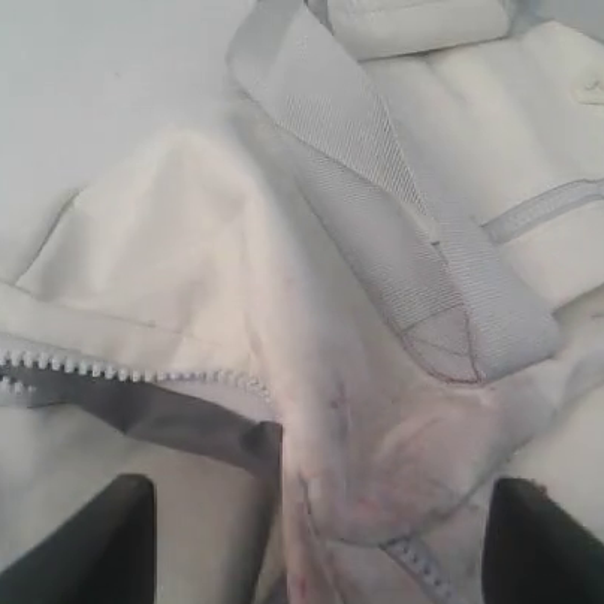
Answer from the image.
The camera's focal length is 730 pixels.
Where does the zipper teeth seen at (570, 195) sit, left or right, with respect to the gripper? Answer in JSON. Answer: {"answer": "right"}
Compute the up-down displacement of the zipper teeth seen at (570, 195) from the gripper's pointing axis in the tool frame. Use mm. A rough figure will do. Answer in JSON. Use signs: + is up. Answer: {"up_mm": 20}
